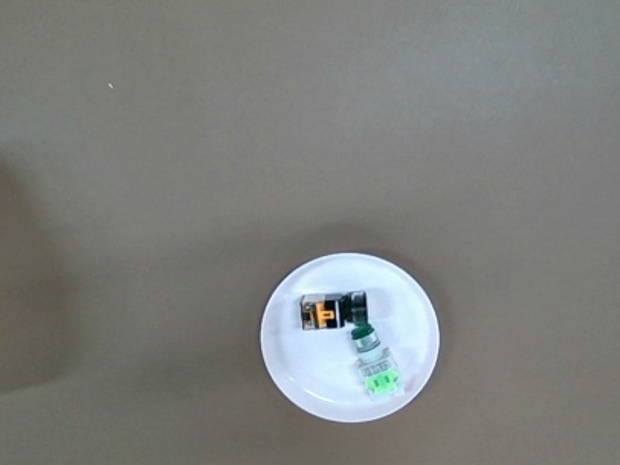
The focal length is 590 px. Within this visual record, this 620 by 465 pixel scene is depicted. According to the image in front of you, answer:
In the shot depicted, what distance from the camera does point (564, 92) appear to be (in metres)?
0.559

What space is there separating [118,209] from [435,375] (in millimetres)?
373

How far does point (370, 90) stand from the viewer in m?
0.580

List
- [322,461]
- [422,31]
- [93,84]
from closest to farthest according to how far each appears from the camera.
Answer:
[422,31], [93,84], [322,461]

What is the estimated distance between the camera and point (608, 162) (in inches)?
22.20

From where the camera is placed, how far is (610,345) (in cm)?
59.1

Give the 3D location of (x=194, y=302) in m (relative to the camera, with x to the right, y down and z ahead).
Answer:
(-0.120, 0.075, 0.633)

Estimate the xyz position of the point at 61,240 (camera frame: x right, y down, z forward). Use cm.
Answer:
(-25.5, 0.9, 63.8)

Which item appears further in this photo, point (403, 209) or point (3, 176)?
point (3, 176)

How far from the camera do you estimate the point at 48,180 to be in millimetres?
629

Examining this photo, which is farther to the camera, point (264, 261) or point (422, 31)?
point (264, 261)

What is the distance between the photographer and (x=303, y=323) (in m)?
0.593

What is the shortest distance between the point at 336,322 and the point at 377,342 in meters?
0.055

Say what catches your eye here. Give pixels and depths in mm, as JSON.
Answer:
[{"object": "orange switch", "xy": [332, 310], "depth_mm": 582}]

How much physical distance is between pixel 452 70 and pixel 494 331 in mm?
268

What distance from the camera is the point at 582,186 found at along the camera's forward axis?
57.0 cm

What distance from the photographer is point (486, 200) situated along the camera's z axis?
22.95 inches

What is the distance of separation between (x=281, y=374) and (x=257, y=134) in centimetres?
24.7
